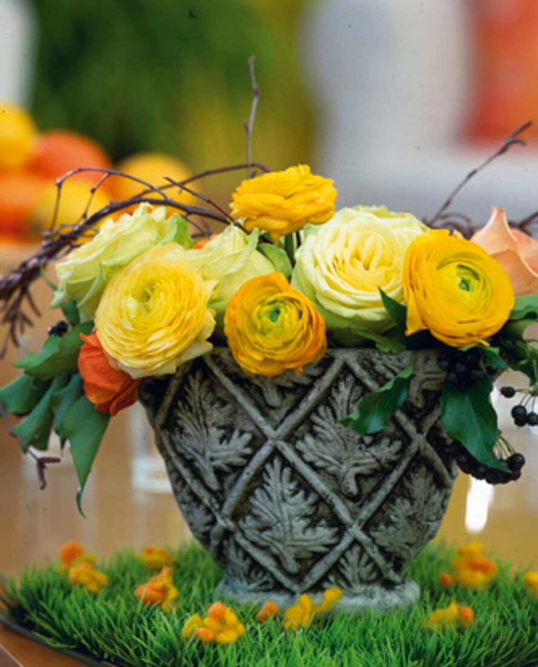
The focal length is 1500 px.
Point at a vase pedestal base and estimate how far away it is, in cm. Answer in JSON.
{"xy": [345, 603], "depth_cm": 79.1}
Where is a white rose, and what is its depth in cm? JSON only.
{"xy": [355, 268], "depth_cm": 75.8}
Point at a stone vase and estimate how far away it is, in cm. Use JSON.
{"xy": [305, 474], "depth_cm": 76.6}
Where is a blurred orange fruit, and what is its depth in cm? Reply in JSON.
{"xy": [151, 176], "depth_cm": 130.2}
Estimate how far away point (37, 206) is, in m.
1.31
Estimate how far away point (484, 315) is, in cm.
73.2
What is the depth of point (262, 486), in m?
0.78
